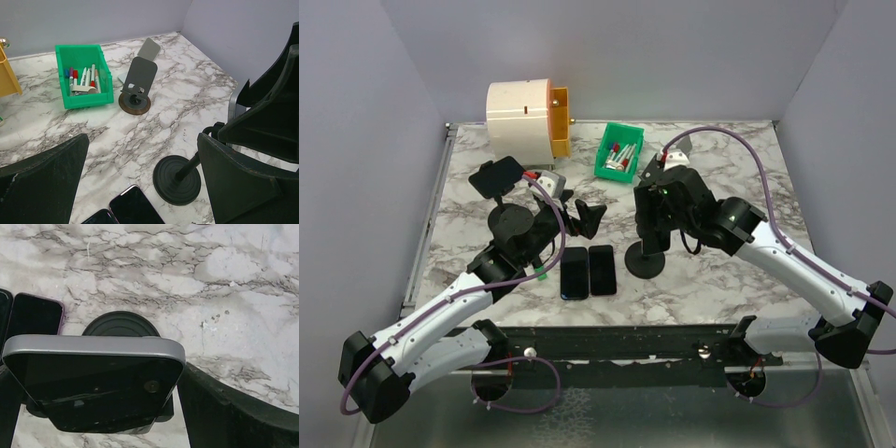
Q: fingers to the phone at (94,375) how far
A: 3.3 cm away.
